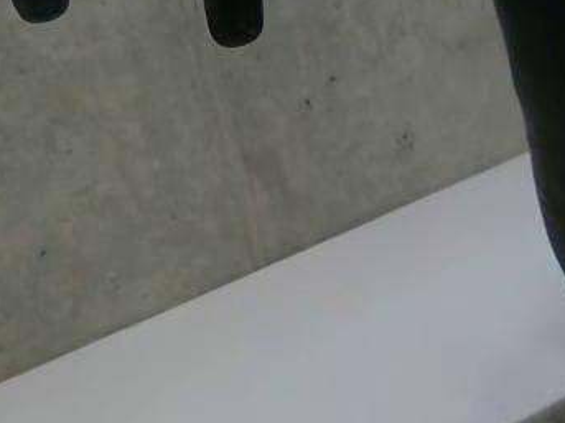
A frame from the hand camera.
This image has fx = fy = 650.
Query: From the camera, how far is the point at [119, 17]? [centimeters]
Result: 58.9 centimeters
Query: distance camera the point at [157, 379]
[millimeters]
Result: 522 millimeters
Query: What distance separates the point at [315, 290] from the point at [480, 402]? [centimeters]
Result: 23.0 centimeters
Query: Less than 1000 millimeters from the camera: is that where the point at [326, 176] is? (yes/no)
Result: yes
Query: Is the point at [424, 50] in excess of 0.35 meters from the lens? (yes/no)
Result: yes
